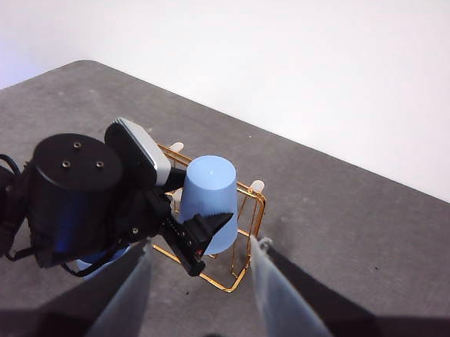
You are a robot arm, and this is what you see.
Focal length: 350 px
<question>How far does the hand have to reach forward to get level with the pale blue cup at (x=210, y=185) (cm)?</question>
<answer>19.5 cm.</answer>
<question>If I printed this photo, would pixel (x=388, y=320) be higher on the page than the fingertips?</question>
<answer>Nope.</answer>
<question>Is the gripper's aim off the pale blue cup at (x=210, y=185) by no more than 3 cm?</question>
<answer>Nope.</answer>
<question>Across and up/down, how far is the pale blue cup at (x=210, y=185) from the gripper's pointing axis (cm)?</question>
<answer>0.3 cm right / 5.3 cm down.</answer>
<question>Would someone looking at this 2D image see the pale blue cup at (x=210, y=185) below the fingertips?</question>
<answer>Nope.</answer>
